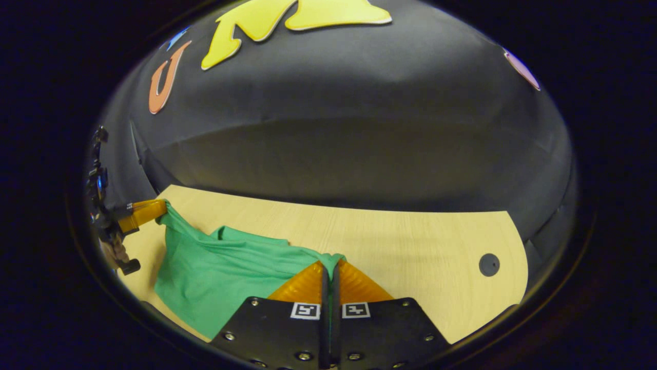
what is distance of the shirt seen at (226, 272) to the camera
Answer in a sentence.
From the viewpoint of this photo, the shirt seen at (226, 272) is 180 millimeters away.
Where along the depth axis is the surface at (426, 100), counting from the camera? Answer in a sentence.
The surface at (426, 100) is at a depth of 147 millimeters.
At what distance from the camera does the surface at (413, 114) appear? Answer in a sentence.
From the lens, the surface at (413, 114) is about 166 millimeters away.
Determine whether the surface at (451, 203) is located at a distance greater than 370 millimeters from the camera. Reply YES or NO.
NO
